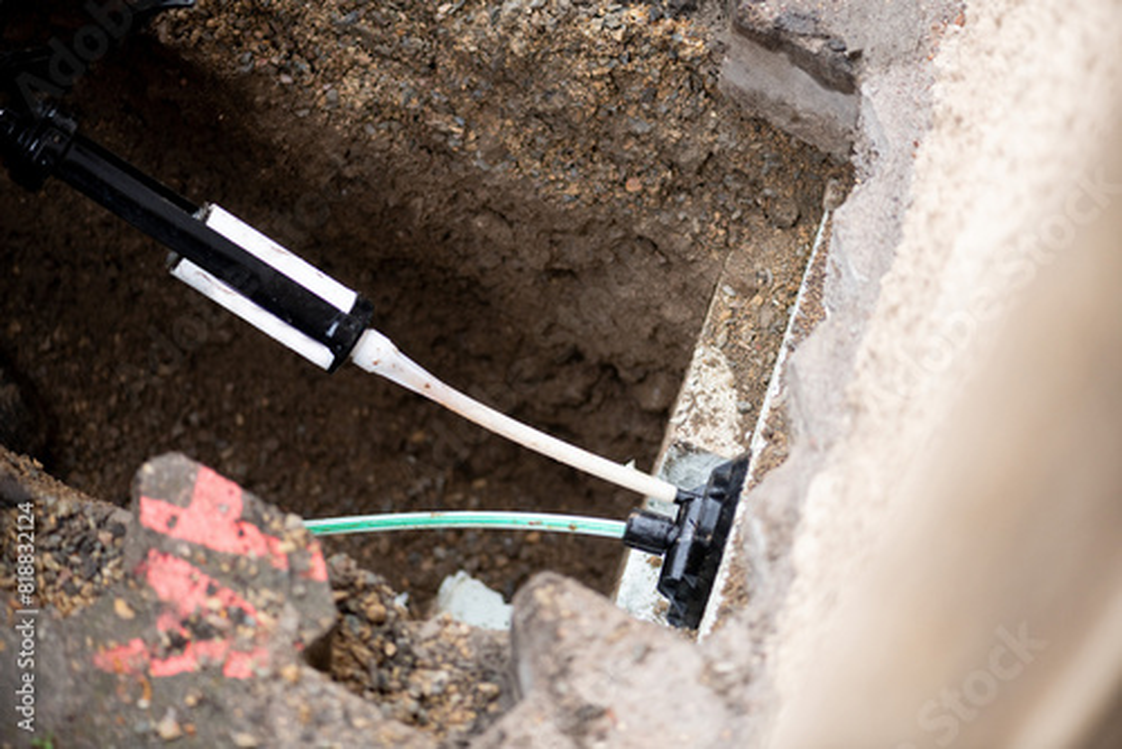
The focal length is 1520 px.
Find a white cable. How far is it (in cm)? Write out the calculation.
Location: (494, 420)
Endpoints: (355, 348), (672, 501)
Span in pixels = √((672 - 355)² + (501 - 348)²) = 352 px
Actual span ≈ 25.9 cm
Depth = focal length · actual span / span in pixels = 1520 · 25.9 / 352 = 111.8 cm
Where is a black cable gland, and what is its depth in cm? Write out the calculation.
Location: (692, 541)
Endpoints: (667, 620), (725, 463)
Span in pixels = √((725 - 667)² + (620 - 463)²) = 167 px
Actual span ≈ 12.1 cm
Depth = focal length · actual span / span in pixels = 1520 · 12.1 / 167 = 110.1 cm
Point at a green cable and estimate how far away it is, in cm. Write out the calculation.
Location: (467, 521)
Endpoints: (304, 523), (624, 523)
Span in pixels = 624 - 304 = 320 px
Actual span ≈ 24.9 cm
Depth = focal length · actual span / span in pixels = 1520 · 24.9 / 320 = 118.3 cm
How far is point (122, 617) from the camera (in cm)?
93.3
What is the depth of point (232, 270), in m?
1.08
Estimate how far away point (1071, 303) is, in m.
0.73
